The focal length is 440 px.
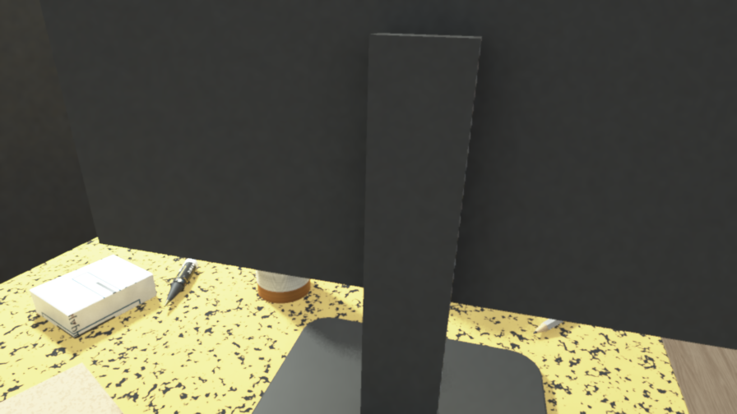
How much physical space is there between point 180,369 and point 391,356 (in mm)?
206

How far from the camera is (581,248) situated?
0.264m

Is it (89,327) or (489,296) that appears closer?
(489,296)

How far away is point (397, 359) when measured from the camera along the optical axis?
0.298 metres

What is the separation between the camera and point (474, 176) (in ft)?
0.866

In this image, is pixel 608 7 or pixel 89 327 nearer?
pixel 608 7

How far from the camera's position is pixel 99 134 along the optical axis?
1.056ft

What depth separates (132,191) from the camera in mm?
335

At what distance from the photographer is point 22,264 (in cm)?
77.9

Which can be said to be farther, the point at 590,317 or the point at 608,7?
the point at 590,317

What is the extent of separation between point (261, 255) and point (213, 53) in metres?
0.142

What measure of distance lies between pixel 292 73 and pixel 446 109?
100mm

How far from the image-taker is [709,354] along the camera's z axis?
62.09 inches

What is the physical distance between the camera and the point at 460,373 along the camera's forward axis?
0.378m

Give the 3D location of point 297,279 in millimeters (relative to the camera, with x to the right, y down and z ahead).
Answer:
(-76, 78, 476)

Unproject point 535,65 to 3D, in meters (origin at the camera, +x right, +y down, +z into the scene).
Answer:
(0.088, -0.075, 0.233)

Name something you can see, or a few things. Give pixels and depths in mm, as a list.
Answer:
- box (93,295): 438 mm
- marker (181,279): 492 mm

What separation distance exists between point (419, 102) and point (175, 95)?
0.169 m
